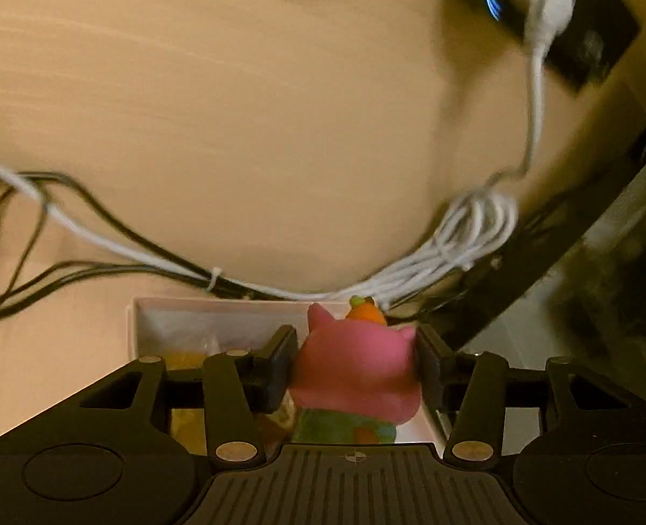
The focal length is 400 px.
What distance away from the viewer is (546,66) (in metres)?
0.242

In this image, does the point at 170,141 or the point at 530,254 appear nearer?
the point at 170,141

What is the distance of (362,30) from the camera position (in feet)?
0.681

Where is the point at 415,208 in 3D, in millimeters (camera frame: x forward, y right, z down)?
(333, 77, -45)

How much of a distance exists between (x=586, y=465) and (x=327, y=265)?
314 millimetres

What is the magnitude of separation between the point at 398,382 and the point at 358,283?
0.789 feet

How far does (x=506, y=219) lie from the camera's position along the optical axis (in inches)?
11.06

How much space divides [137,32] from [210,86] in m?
0.056

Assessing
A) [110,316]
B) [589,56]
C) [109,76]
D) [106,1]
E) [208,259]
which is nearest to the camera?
[106,1]

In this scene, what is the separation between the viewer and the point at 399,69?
232mm

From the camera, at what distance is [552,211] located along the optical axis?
34.9cm

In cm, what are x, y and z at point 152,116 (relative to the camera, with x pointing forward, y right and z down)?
(22.0, -10.5, -8.6)

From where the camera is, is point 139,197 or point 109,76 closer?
point 109,76

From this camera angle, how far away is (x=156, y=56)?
0.630 feet

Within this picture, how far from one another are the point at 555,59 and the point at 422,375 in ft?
0.829

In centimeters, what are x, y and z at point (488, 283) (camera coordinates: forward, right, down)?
(34.5, 14.9, 2.1)

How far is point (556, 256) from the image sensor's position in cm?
27.0

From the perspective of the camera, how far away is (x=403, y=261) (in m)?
0.342

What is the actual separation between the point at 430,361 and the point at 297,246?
0.755 ft

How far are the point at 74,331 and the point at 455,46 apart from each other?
1.098ft

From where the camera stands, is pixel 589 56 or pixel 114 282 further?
pixel 114 282

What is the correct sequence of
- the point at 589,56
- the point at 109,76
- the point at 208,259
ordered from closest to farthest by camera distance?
the point at 109,76 → the point at 589,56 → the point at 208,259

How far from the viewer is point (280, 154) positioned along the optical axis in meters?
0.264
